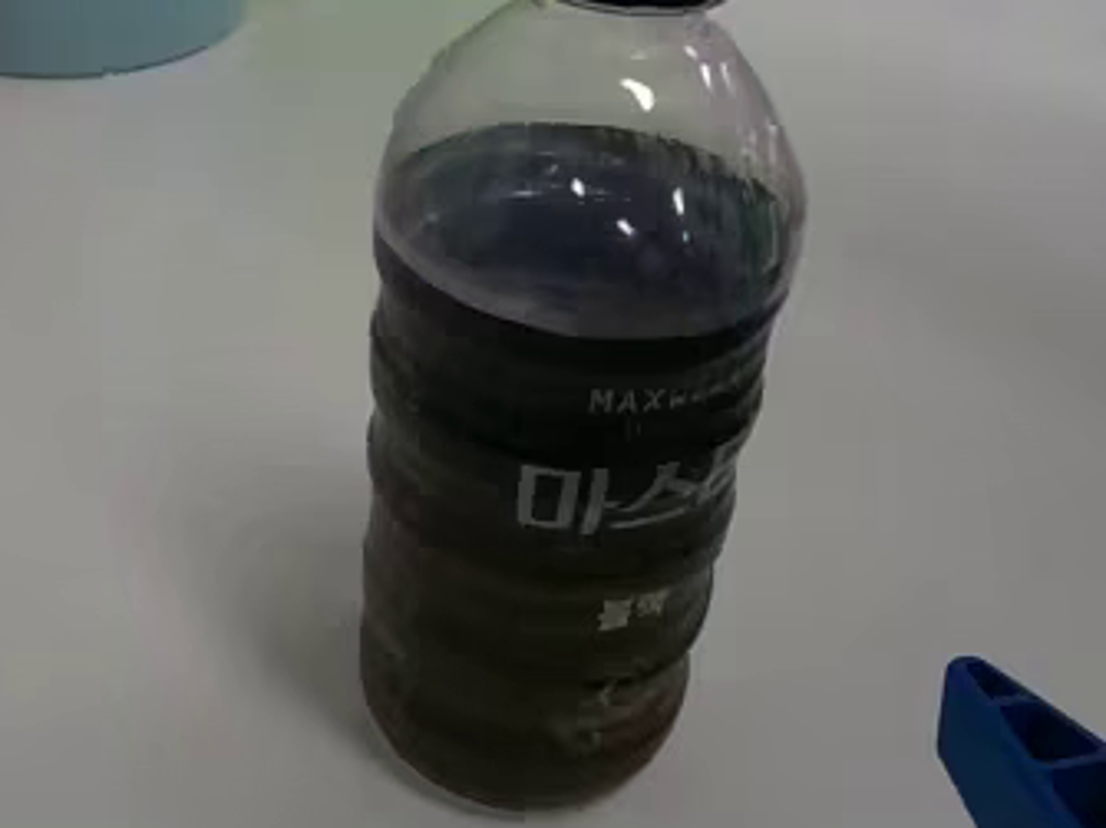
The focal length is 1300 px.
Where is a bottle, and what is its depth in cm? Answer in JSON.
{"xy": [586, 252], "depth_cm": 18.3}
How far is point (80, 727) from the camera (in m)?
0.265
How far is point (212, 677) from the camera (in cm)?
27.7
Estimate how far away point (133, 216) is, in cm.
43.0
